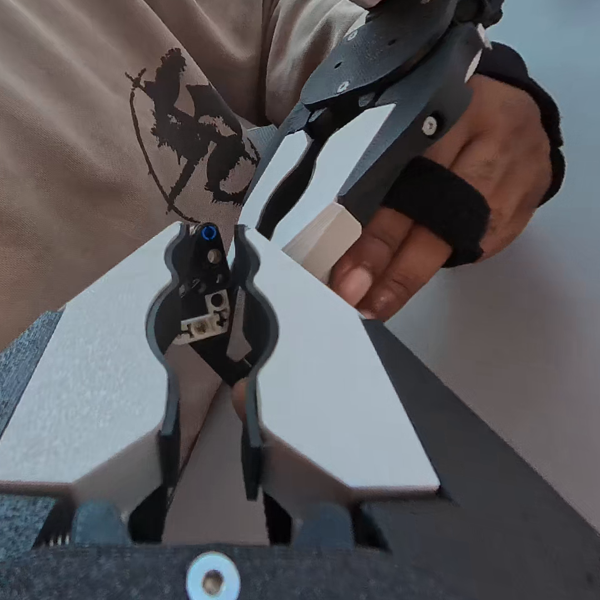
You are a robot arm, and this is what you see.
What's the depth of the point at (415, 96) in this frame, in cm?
15 centimetres or so.
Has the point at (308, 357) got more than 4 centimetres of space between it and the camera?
yes
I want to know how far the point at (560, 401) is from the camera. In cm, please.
Looks like 23 centimetres.
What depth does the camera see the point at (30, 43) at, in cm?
It's about 23 centimetres away.
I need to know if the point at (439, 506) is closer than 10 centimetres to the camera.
yes
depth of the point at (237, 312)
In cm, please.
It's roughly 16 centimetres from the lens.
